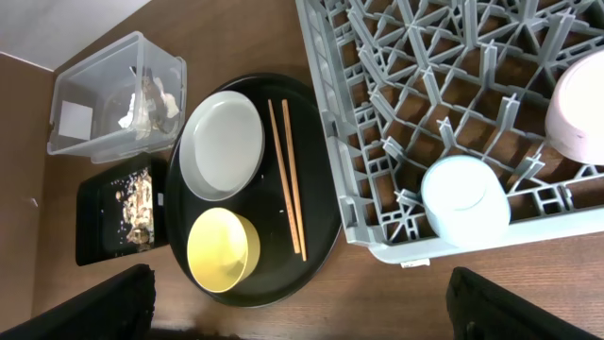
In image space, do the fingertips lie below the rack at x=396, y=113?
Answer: yes
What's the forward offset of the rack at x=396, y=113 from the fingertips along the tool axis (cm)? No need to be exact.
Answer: around 31 cm
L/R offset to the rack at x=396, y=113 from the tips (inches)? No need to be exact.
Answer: 5 in right
